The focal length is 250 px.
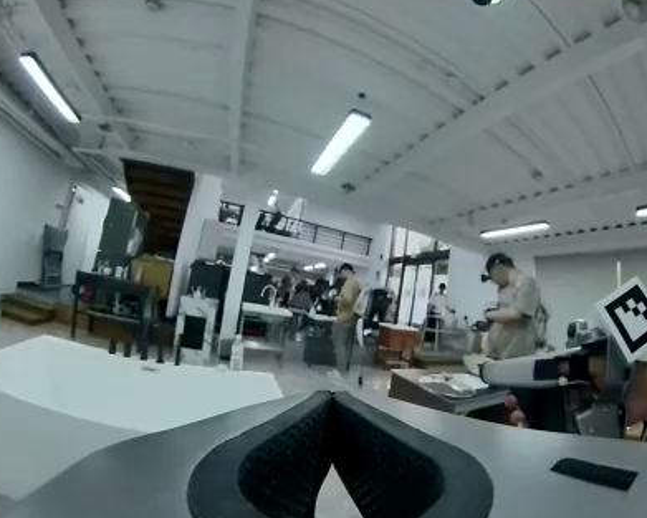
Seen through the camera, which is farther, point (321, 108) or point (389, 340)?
point (389, 340)

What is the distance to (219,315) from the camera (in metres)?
3.39

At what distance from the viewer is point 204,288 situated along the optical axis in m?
3.31

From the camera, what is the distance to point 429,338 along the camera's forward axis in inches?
197.89

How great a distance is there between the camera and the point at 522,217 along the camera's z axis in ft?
10.78

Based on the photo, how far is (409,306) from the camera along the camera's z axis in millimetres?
5013

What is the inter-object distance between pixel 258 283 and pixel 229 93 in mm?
2496

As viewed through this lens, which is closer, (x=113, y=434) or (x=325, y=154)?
(x=113, y=434)

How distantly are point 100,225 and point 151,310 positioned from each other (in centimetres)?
313.7

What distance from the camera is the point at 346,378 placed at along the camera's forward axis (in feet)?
10.67

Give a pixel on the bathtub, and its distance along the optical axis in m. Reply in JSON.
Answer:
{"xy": [105, 411], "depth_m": 0.636}

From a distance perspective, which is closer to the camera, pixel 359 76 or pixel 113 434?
pixel 113 434

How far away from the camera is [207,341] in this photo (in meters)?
2.82

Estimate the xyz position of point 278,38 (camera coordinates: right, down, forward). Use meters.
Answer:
(-0.323, -1.614, 1.486)

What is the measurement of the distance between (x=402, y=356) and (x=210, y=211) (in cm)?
452.6

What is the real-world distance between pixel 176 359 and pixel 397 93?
8.414 feet

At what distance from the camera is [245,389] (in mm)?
1156

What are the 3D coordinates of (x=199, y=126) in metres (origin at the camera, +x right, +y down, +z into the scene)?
(-1.490, -1.612, 2.658)
